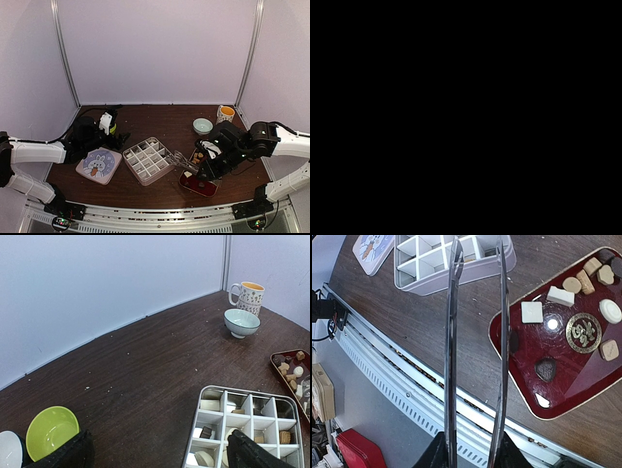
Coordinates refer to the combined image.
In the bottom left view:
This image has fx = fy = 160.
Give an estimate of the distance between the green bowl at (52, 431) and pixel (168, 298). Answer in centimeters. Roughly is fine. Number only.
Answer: 58
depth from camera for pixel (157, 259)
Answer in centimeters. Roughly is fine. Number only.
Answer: 50
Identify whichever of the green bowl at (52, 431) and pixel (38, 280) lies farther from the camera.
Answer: pixel (38, 280)
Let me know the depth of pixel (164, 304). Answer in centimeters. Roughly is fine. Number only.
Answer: 62
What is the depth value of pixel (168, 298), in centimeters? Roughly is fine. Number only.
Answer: 62
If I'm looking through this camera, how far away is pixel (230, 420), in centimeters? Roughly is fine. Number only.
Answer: 23
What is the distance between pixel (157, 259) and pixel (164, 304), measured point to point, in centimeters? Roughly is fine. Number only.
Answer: 18
